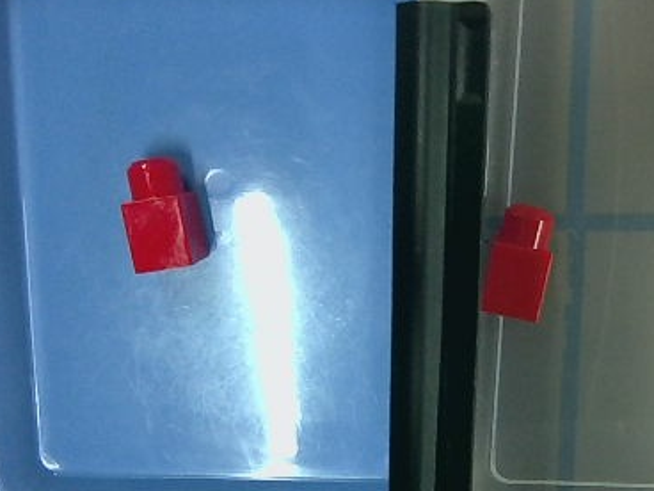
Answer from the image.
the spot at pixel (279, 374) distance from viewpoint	0.472 m
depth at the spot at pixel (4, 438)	0.476 m
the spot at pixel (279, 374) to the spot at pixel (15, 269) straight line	0.155 m
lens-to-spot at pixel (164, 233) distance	0.433 m
